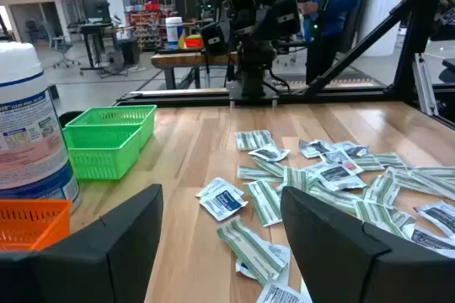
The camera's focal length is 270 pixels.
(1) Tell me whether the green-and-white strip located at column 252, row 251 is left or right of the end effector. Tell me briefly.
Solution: Right, as far as I can tell.
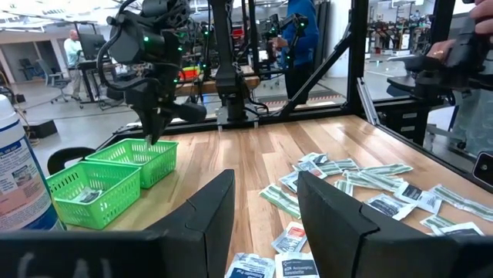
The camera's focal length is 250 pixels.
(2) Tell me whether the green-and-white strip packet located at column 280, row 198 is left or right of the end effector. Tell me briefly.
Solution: Right, as far as I can tell.
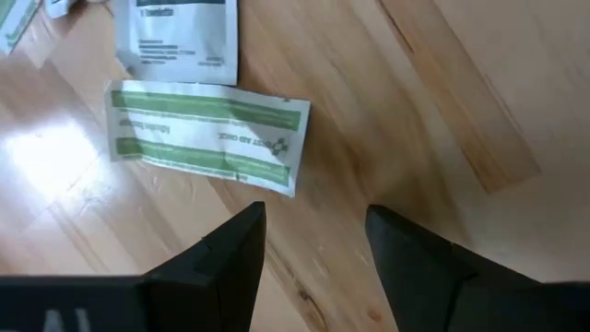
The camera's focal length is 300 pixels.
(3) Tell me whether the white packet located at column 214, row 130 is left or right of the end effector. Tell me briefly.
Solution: Left, as far as I can tell.
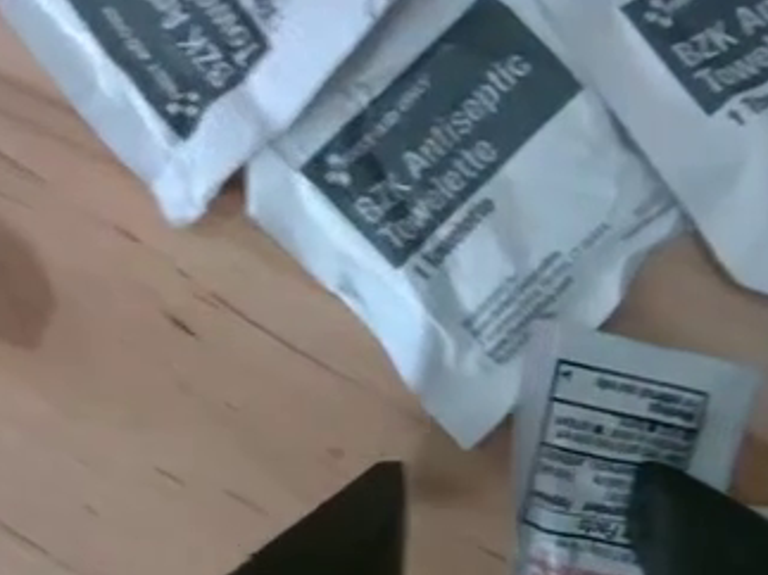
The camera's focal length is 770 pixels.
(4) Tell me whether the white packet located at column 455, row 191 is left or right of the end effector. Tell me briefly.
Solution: Left, as far as I can tell.
